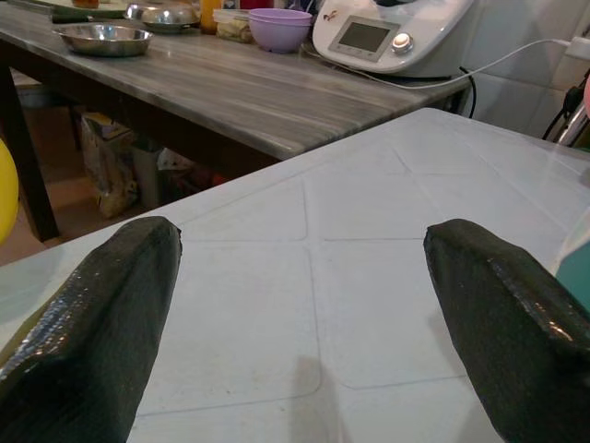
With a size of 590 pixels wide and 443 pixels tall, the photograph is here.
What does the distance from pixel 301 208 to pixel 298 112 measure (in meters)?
0.247

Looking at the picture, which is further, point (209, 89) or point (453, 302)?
point (209, 89)

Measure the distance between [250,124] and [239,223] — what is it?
214 mm

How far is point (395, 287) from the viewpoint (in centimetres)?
22.9

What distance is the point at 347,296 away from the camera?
21.6cm

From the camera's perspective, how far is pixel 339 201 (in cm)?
31.3

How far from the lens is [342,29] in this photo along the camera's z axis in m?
0.777

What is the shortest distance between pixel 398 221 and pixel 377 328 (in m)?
0.120

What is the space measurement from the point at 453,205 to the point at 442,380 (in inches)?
7.62

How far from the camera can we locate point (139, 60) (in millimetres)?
657

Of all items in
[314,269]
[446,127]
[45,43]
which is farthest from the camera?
[45,43]

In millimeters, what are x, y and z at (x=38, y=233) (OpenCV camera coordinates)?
(-833, 56, 1218)

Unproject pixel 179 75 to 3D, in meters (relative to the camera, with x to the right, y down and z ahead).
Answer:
(-0.184, -0.225, 0.599)

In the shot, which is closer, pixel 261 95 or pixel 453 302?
pixel 453 302

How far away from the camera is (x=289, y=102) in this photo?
21.14 inches

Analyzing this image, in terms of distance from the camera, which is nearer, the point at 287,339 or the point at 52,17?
the point at 287,339

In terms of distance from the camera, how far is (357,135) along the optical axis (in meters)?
0.463

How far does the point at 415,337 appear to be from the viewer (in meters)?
0.197

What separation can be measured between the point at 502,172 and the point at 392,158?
0.419 ft

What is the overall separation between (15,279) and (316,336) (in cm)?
16.0

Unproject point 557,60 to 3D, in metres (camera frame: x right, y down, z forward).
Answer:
(0.559, -0.329, 0.793)

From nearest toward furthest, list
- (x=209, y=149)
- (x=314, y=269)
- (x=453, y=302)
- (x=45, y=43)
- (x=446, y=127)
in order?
1. (x=453, y=302)
2. (x=314, y=269)
3. (x=209, y=149)
4. (x=446, y=127)
5. (x=45, y=43)

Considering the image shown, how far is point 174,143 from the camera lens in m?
0.529
